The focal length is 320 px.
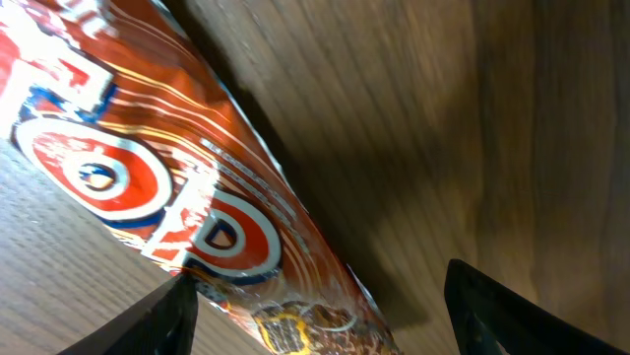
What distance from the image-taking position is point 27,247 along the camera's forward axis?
103 mm

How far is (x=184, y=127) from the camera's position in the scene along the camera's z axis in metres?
0.07

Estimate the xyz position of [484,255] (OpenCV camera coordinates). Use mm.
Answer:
(66, 30, 121)

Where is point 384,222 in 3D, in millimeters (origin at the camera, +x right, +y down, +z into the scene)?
(24, 16, 108)

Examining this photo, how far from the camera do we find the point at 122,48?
67 mm

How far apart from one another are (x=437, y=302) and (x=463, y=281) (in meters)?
0.06

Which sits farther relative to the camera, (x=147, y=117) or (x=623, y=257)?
(x=623, y=257)

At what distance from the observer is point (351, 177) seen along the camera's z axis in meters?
0.10

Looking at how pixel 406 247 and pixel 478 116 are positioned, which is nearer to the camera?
pixel 478 116

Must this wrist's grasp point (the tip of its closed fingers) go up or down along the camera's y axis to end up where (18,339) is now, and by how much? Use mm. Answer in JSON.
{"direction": "down", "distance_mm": 30}

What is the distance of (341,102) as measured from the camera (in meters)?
0.09

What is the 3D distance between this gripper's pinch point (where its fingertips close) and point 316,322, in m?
0.01

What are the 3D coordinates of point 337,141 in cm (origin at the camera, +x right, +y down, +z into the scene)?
(0.7, -1.0, 9.1)

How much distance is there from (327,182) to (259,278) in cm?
3.5

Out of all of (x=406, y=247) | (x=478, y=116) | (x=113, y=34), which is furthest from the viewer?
(x=406, y=247)

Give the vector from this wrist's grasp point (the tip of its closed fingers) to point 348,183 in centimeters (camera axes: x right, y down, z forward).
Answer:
(1.2, -3.2, 0.4)

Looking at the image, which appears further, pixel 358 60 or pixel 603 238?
pixel 603 238

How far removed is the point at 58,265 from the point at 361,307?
0.10 meters

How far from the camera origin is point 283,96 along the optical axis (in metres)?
0.08

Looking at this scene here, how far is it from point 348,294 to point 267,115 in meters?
0.06

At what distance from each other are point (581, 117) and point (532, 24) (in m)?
0.04

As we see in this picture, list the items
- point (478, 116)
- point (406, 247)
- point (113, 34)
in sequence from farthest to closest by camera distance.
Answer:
point (406, 247) > point (478, 116) > point (113, 34)

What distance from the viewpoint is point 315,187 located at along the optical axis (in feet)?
0.33

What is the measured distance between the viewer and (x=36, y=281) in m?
0.11

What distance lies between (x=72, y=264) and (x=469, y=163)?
0.446 ft

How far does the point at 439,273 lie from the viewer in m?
0.12

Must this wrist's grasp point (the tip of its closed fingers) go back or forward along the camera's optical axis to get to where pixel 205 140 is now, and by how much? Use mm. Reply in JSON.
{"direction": "back", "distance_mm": 18}
